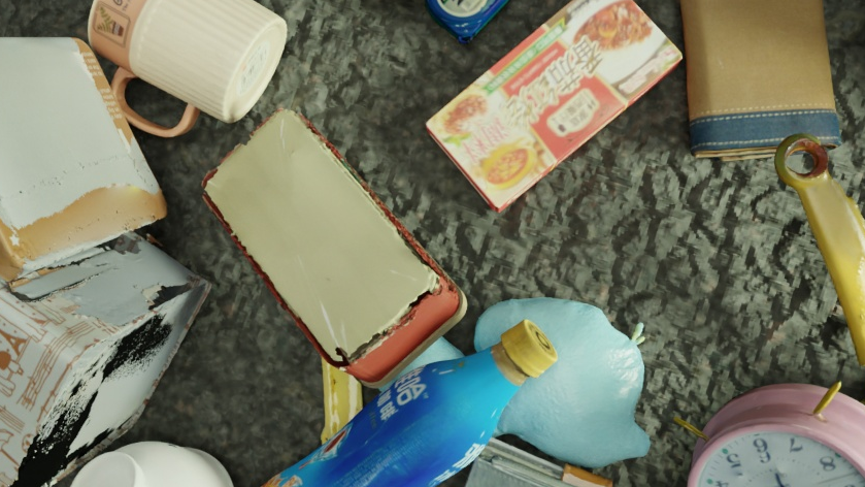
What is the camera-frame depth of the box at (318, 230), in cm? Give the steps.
Edges: (235, 147), (419, 355)
Actual size across the line of sight ≈ 17.0 cm
Apparent size = √((419 − 235)² + (355 − 147)²) = 278 px
Focal length ≈ 950 px
Distance = focal length × actual size ÷ apparent size = 950 × 17.0 ÷ 278 = 58.1 cm
